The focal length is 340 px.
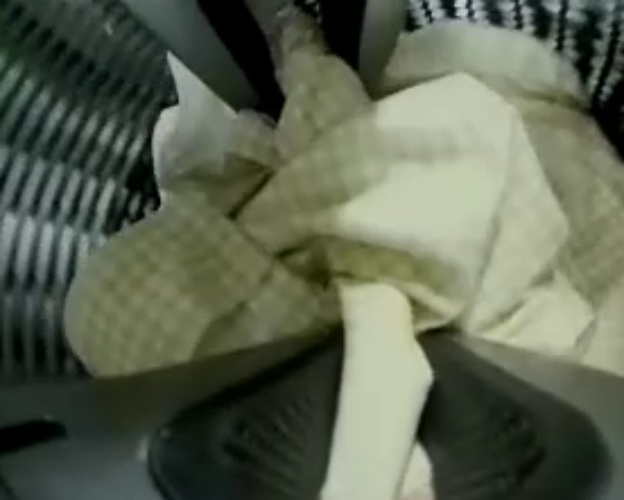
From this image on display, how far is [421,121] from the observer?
0.349 feet

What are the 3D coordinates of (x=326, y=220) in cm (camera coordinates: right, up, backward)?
(0.5, 1.0, -11.6)

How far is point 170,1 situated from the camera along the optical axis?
3.52 inches

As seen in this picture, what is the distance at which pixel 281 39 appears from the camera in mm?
122

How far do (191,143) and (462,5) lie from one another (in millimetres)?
216

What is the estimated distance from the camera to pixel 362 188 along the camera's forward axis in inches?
4.43

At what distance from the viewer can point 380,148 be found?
110 mm

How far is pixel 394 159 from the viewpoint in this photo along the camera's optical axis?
10.9 cm

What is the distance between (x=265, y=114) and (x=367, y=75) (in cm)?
4.5

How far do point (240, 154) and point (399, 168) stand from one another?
0.221 ft

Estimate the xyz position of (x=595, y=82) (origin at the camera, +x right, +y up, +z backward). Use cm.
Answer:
(19.9, 11.1, -16.8)

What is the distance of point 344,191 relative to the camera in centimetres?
11.4

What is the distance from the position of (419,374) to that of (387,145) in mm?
74

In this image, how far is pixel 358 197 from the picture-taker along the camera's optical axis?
0.113 metres

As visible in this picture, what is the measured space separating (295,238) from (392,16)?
0.088 metres

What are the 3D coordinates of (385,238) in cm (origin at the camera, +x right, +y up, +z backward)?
(2.3, 0.3, -10.9)

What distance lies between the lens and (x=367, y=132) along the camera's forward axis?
11.1cm
